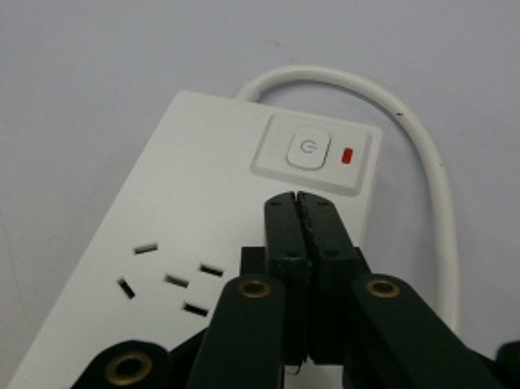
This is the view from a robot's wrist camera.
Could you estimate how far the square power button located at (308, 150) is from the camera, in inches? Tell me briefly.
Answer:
In camera coordinates, the square power button located at (308, 150) has a depth of 5.4 inches.
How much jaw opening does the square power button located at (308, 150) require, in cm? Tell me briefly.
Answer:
Edge to edge, the square power button located at (308, 150) spans 1.3 centimeters.
